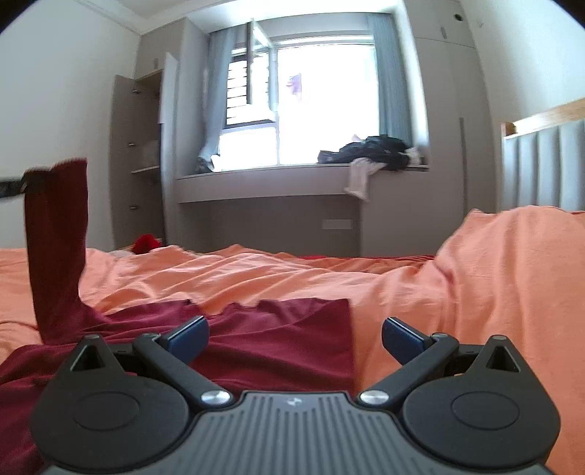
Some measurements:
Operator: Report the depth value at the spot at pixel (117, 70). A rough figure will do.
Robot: About 1563 mm
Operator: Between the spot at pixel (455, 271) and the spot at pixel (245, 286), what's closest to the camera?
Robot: The spot at pixel (455, 271)
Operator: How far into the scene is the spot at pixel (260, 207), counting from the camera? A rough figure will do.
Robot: About 2360 mm
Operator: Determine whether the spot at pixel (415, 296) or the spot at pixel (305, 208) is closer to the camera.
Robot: The spot at pixel (415, 296)
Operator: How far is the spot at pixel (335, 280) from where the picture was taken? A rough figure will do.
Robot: About 616 mm
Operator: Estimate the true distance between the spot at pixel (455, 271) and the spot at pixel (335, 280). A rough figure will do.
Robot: About 273 mm
